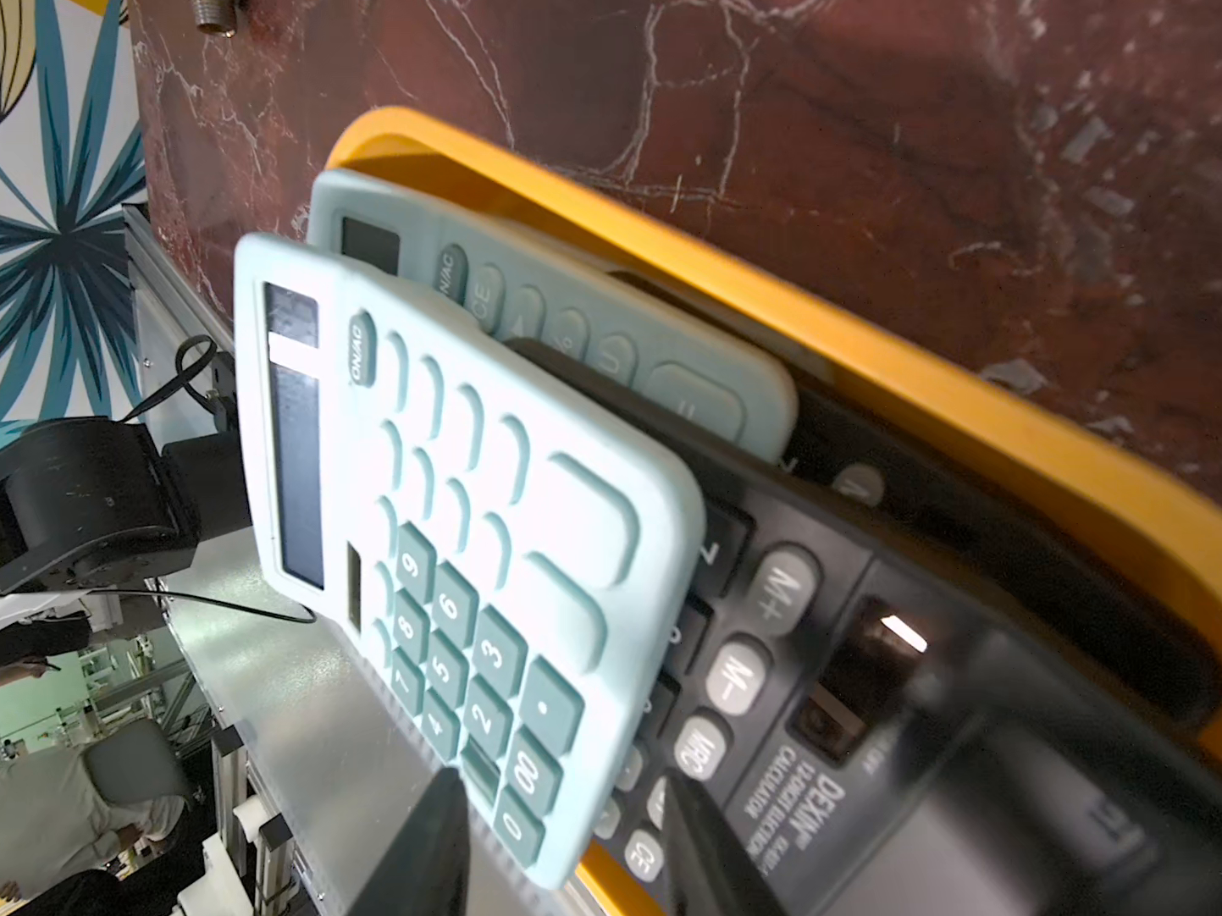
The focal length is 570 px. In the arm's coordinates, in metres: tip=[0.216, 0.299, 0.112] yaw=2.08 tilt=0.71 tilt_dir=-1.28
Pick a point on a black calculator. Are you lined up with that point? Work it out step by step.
Black calculator: pixel (990, 830)
Going straight down, the gripper lands at: (637, 732)
Gap right in the picture ≈ 0.054 m
Gap up in the picture ≈ 0.002 m
Picture right, in the arm's axes = (cos(yaw), sin(yaw)) = (cos(2.08), sin(2.08)) = (-0.487, 0.873)
Picture up, in the arm's axes = (-sin(yaw), cos(yaw)) = (-0.873, -0.487)
Move = gap right × picture right + gap up × picture up = 0.054 × (-0.487, 0.873) + 0.002 × (-0.873, -0.487) = (-0.028, 0.046) m
Target = tip + move = (0.216, 0.299) + (-0.028, 0.046) = (0.188, 0.345) m
Length of the move = √((-0.028)² + 0.046²) = 0.054 m
Lined up (within 0.02 m)? 0.054 ≥ 0.02, so no
